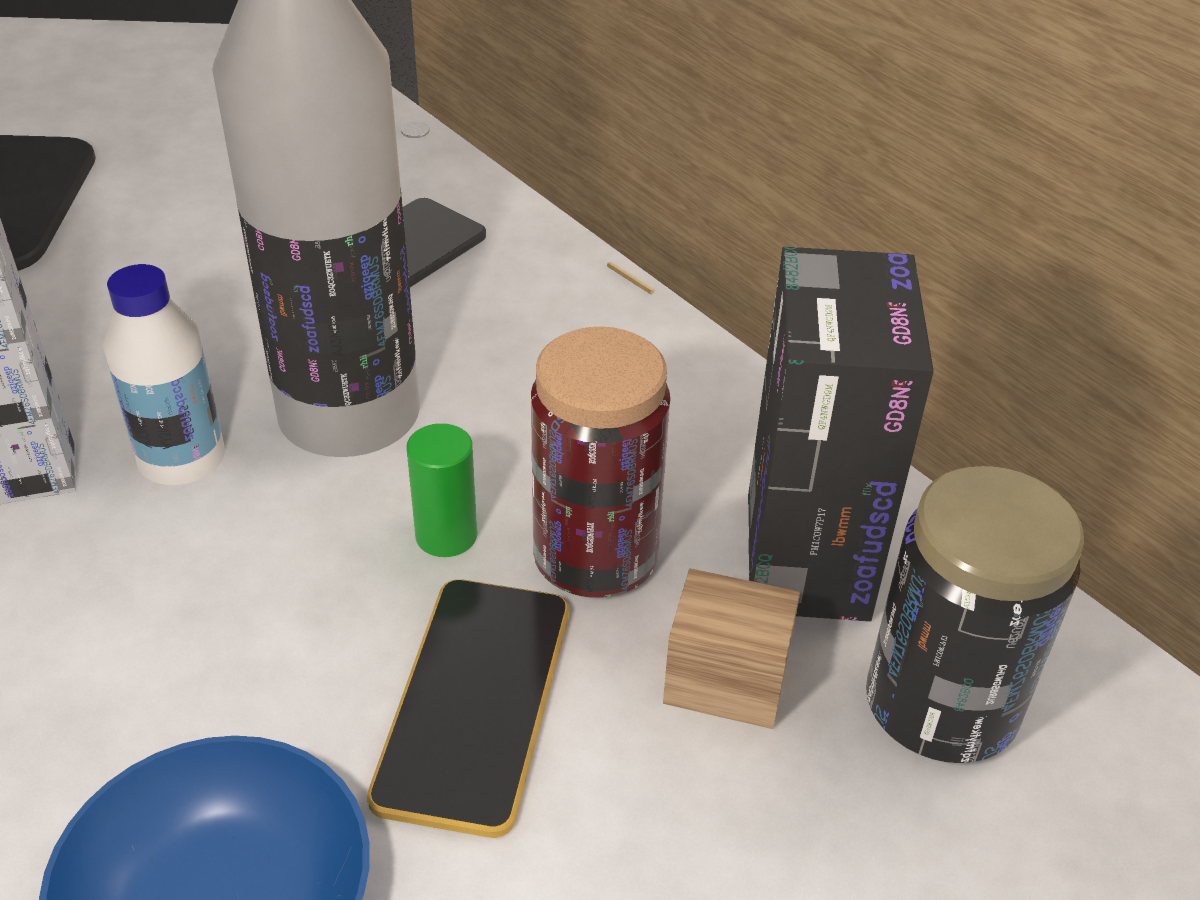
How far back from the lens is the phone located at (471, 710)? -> approximately 67.2 centimetres
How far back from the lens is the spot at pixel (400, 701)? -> approximately 67.6 centimetres
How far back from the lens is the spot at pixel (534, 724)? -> approximately 66.7 centimetres
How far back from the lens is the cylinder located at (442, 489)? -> approximately 71.9 centimetres
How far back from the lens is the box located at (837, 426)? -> approximately 63.6 centimetres
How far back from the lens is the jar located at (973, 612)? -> approximately 58.7 centimetres
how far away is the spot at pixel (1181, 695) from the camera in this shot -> approximately 69.9 centimetres
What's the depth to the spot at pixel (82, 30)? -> approximately 120.4 centimetres
